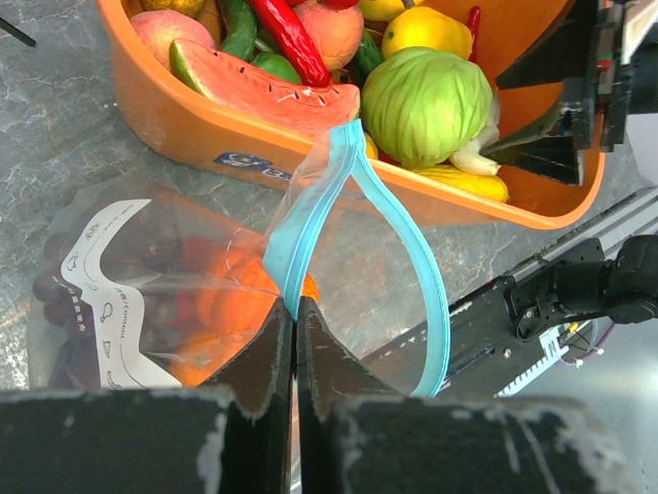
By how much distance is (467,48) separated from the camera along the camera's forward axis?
446 millimetres

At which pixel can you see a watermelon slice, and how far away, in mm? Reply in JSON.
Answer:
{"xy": [269, 94], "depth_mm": 293}

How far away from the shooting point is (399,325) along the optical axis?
0.47 metres

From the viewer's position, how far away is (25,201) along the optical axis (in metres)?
0.31

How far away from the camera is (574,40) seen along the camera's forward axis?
0.34 metres

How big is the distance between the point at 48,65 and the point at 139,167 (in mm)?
98

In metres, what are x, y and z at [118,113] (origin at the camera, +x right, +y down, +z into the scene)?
(-0.168, -0.107, 0.344)

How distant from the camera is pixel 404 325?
18.49 inches

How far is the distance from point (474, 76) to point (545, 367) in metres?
0.40

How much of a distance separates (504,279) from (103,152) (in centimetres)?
45.5

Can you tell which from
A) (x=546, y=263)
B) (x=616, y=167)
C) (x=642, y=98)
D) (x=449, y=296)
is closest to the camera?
(x=642, y=98)

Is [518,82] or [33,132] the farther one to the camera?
[518,82]

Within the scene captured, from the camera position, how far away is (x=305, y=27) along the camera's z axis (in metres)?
0.34

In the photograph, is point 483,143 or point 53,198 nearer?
point 53,198

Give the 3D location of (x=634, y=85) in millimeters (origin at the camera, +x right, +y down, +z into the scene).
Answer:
(194, -102, 293)

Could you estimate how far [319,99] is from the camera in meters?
0.32

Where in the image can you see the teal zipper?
[309, 220]

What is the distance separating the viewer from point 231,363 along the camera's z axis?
8.9cm

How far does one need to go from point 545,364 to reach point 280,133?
1.631 ft
